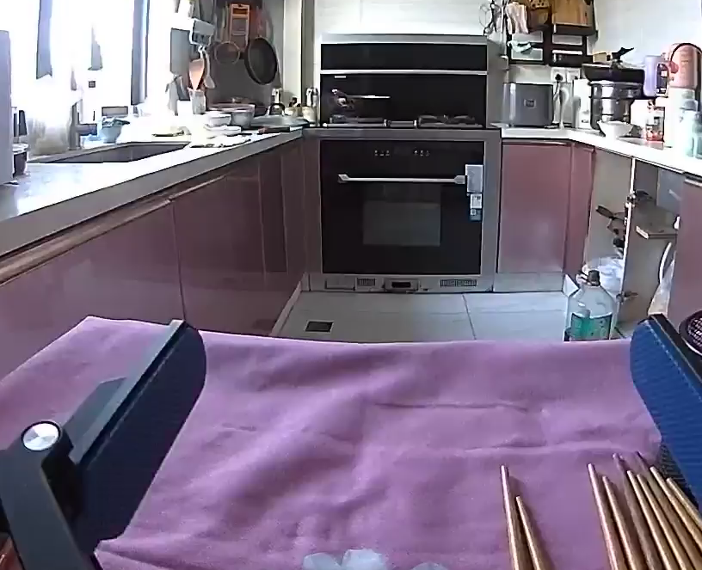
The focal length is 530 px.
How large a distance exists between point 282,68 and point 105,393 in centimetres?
279.1

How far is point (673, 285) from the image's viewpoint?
1280 millimetres

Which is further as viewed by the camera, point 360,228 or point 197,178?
point 360,228

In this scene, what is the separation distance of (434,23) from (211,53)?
1174 millimetres

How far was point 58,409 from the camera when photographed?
0.33 metres

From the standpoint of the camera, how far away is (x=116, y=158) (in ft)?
4.44

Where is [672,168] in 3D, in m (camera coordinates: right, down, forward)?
(0.850, -0.280, 1.196)

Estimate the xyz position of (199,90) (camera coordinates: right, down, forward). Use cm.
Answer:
(-66.6, -79.6, 209.0)

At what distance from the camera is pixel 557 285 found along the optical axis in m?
2.36

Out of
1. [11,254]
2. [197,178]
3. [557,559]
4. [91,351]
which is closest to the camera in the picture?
[557,559]

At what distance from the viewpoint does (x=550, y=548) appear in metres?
0.23

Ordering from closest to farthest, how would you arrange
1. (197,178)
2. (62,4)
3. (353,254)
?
(197,178), (62,4), (353,254)

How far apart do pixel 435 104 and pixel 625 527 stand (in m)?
2.50

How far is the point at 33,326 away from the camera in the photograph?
579 millimetres

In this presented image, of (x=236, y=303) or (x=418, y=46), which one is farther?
(x=418, y=46)

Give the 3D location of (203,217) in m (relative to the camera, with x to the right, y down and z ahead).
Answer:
(-0.347, -0.148, 1.205)

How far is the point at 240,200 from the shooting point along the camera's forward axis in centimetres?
150.1

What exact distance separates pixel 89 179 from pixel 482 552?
0.83 metres

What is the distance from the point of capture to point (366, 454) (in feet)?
1.03

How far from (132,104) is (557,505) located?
223.3 centimetres

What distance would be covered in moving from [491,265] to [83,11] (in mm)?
2017

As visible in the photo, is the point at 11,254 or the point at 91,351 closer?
the point at 91,351

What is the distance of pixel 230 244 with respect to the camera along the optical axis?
141.5cm
